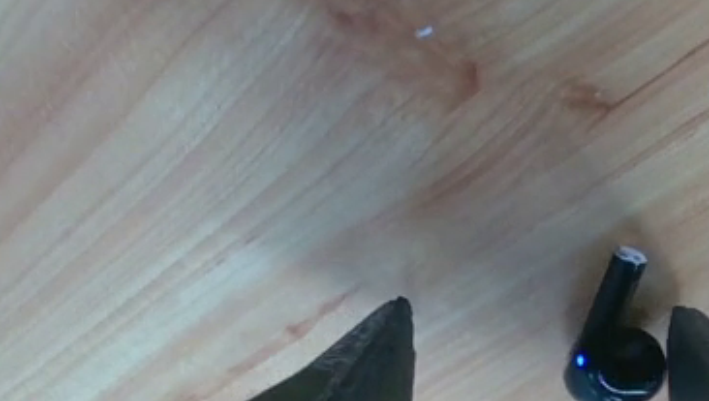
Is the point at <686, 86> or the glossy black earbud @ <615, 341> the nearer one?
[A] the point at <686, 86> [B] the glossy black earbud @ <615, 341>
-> [A]
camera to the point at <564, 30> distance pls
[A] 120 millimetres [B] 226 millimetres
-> [A]
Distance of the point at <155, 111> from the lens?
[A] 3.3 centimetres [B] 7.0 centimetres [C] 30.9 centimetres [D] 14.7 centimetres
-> [D]
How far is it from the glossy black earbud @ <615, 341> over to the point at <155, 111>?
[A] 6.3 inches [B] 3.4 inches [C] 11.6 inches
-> [B]
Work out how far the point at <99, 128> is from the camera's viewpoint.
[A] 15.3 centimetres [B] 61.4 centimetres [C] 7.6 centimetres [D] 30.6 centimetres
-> [A]
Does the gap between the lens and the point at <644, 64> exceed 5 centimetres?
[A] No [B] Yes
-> [B]
